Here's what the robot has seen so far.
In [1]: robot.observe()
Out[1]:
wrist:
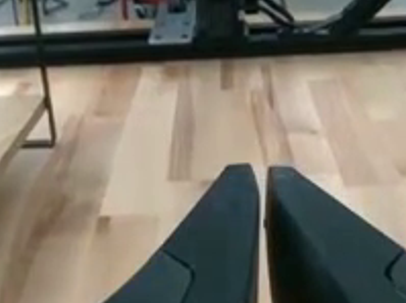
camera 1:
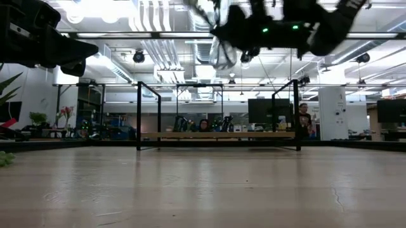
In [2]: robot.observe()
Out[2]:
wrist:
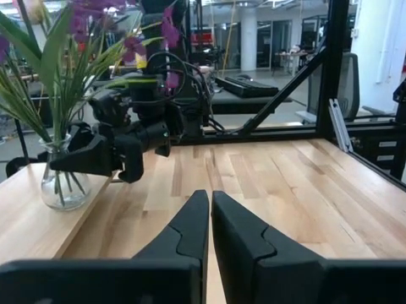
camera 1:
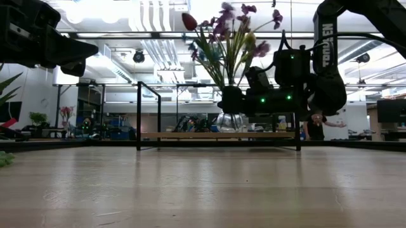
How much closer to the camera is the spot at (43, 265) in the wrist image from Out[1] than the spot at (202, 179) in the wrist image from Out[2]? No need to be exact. 0.15 meters
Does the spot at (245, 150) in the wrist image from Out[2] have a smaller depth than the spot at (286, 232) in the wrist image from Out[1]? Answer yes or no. no
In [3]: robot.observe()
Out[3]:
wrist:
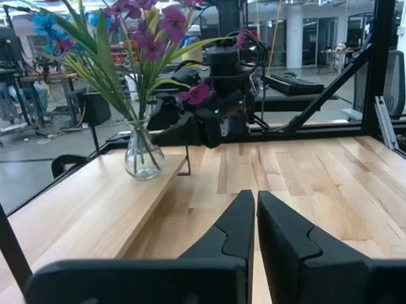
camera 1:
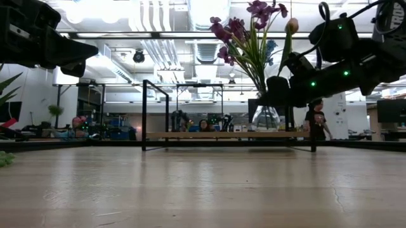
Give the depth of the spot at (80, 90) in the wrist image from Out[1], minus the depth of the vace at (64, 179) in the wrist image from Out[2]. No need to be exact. 0.35 meters
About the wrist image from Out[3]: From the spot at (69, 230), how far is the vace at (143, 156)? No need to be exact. 0.16 meters
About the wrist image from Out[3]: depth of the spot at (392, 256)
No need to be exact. 0.34 meters
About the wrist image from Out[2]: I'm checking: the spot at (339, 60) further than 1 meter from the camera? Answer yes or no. no
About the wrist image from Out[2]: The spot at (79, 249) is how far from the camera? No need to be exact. 0.42 meters
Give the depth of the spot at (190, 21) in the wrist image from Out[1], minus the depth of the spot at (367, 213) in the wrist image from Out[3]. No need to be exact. 0.46 meters
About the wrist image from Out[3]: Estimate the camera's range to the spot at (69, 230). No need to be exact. 0.41 meters
